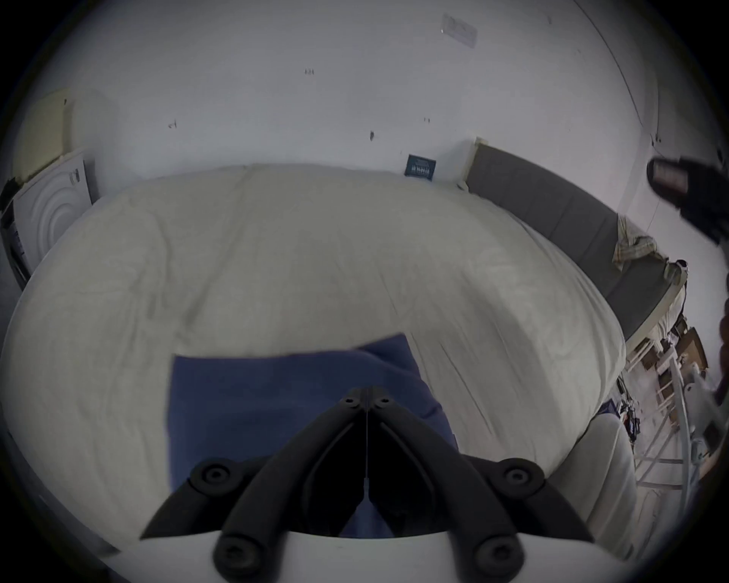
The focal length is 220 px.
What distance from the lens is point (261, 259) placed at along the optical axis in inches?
12.30

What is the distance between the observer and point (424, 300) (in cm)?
32.4

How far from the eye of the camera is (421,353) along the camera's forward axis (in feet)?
0.835

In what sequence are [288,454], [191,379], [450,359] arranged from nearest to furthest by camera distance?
[288,454], [191,379], [450,359]

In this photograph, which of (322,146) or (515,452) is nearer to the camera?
(515,452)

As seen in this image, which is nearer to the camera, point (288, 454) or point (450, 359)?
point (288, 454)

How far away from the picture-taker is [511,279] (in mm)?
422

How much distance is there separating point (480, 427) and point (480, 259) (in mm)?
373

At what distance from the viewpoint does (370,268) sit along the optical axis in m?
0.352

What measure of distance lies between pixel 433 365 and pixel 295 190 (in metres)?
0.567

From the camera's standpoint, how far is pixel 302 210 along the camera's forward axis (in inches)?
18.18

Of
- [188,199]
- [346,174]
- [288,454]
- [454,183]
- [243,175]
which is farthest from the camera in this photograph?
[454,183]

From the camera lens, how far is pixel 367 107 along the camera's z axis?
0.771m

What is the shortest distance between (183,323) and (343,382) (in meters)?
0.207

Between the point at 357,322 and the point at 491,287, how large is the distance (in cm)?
29.0

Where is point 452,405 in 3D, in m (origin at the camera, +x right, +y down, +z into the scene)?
(0.098, 0.127, 0.208)

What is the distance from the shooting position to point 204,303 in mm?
231

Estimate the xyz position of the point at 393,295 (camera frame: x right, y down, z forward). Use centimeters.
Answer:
(4.2, 0.5, 31.7)

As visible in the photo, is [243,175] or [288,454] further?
[243,175]

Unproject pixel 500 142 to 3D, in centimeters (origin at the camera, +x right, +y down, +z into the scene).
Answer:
(87.9, -97.5, 100.1)

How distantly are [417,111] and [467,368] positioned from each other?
3.846 ft

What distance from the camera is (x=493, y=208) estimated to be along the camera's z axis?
805 mm

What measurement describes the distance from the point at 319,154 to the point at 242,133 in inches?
15.23
